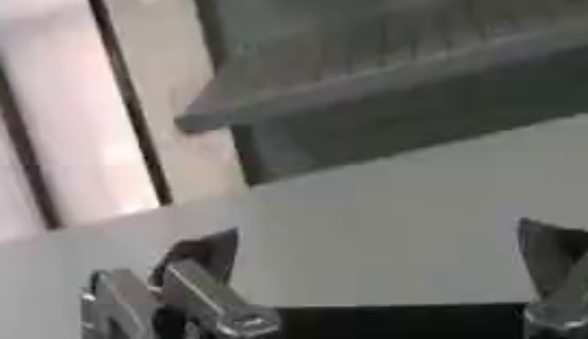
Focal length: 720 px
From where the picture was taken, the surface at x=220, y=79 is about 4.6ft away.
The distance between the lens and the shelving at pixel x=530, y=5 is 4.1ft.
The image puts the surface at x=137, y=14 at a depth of 5.7ft.
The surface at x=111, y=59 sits 3.7ft from the camera.
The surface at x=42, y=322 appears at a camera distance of 1.8ft.
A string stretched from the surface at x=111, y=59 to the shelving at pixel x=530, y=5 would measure 2.4ft.
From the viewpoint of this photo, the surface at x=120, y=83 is 3.7ft away.
